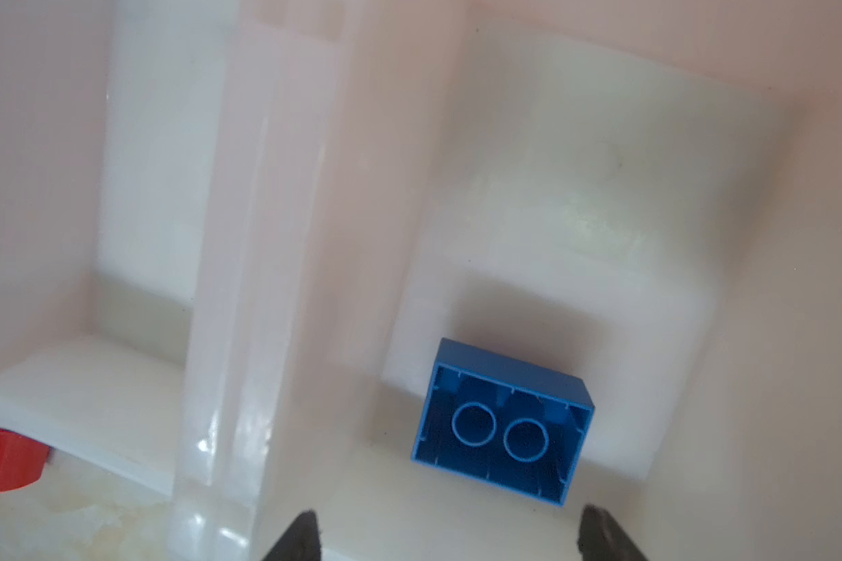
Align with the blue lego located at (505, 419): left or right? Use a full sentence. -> The side of the gripper that the blue lego located at (505, 419) is on is the right.
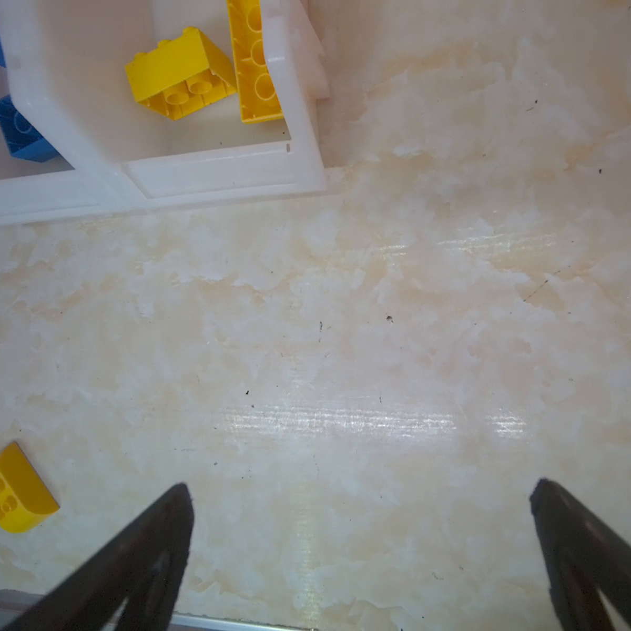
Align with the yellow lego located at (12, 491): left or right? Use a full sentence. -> The side of the gripper that the yellow lego located at (12, 491) is on is the left.
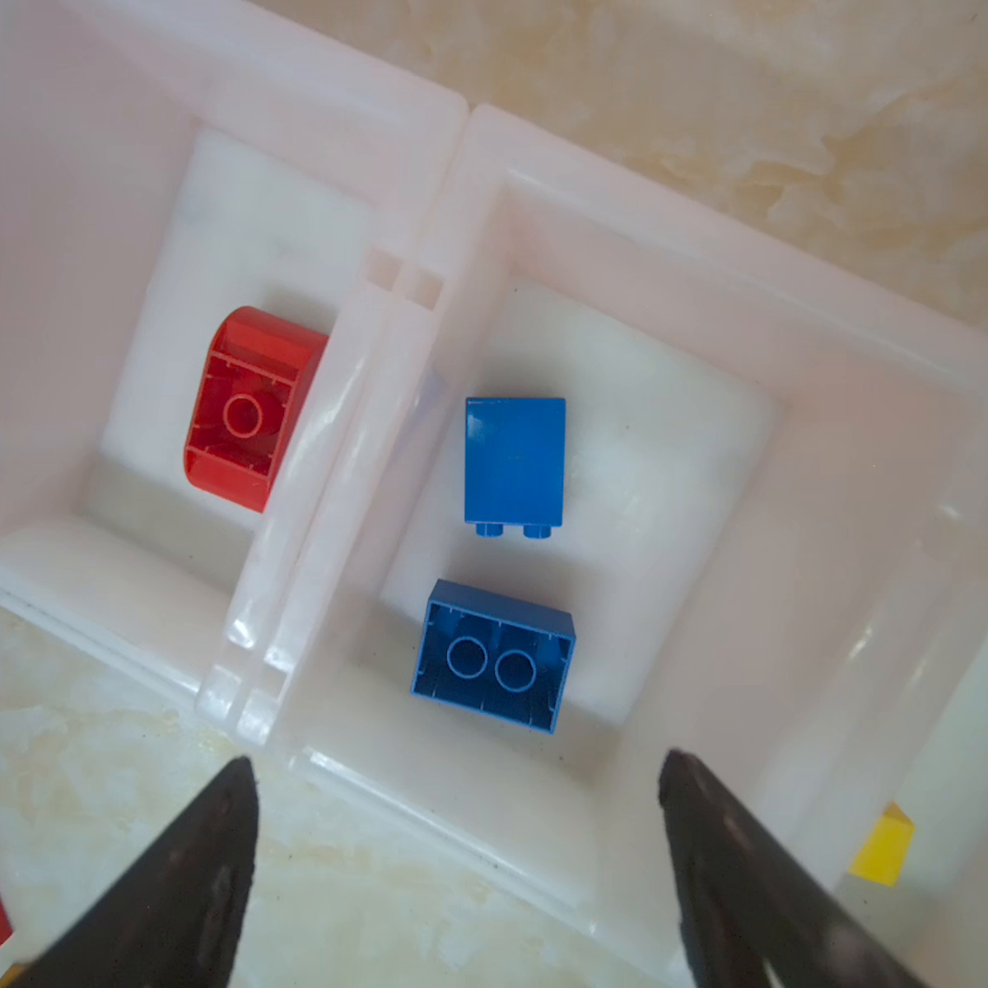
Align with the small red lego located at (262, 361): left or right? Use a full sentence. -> The side of the gripper that the small red lego located at (262, 361) is on is the left.
